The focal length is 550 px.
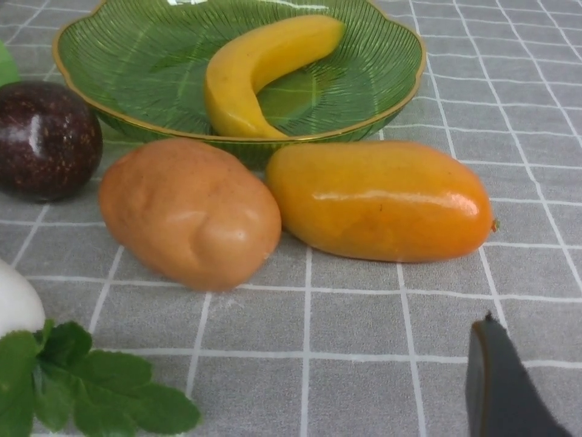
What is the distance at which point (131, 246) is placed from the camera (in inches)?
10.20

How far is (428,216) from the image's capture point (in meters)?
0.262

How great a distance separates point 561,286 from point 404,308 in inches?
3.43

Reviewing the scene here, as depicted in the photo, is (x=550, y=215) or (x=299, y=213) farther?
(x=550, y=215)

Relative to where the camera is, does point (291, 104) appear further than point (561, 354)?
Yes

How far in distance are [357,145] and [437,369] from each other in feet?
0.398

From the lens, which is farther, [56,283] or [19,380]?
[56,283]

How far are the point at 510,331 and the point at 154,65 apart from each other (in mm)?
322

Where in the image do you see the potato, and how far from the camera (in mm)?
(191, 212), 240 mm

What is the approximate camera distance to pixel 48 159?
295mm

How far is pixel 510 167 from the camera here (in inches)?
14.08

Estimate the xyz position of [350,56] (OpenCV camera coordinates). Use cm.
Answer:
(4.8, -13.0, 44.2)

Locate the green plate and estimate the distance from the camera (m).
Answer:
(118, 48), 0.427 m

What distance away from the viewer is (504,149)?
374 millimetres

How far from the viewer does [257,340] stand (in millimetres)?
255

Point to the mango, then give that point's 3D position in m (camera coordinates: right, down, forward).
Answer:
[378,201], at (0.042, -0.008, 0.263)

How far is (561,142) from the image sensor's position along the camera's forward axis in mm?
381

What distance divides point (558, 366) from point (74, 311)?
8.90 inches

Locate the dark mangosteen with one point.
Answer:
[36,139]

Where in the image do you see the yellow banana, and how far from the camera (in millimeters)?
[257, 67], 386 millimeters

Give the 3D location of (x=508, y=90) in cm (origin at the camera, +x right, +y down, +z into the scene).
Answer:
(17.5, -10.3, 43.4)

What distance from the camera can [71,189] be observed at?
312mm
